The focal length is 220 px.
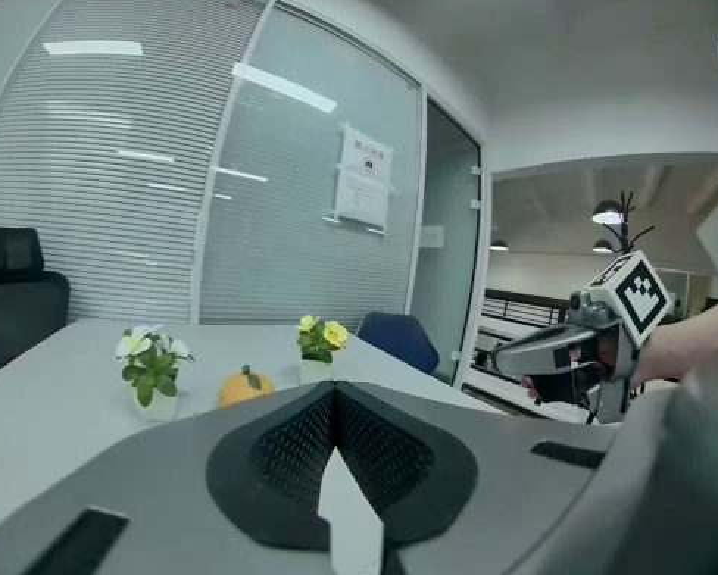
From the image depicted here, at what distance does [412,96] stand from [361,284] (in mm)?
1346

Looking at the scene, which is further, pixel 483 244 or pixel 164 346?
pixel 483 244

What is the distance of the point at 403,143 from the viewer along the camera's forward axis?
119.9cm

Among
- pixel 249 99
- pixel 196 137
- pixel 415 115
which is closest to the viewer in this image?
pixel 196 137

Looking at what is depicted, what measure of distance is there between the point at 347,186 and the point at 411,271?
2.076 feet

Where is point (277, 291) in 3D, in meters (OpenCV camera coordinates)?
(-0.337, 0.021, 0.879)

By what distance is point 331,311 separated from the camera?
3.440ft

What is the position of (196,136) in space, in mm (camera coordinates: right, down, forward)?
(-586, -558, 580)

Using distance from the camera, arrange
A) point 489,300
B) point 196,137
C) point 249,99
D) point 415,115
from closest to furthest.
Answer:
point 196,137 → point 249,99 → point 415,115 → point 489,300

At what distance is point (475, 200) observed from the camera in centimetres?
190.1

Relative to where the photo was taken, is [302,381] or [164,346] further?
[302,381]

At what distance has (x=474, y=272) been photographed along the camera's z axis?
1934 mm

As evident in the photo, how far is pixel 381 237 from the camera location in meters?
1.18

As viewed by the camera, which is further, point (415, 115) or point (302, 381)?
point (415, 115)

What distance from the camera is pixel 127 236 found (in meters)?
0.50

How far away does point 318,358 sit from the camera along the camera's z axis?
0.45 m

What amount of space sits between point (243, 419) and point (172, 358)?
28.6 centimetres

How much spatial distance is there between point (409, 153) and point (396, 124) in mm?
198

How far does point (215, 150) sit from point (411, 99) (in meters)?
1.31

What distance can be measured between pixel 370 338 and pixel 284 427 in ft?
3.11

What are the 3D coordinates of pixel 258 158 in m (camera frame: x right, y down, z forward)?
(-0.393, -0.518, 0.743)

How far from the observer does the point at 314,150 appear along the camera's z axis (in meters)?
0.88

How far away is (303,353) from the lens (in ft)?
1.42
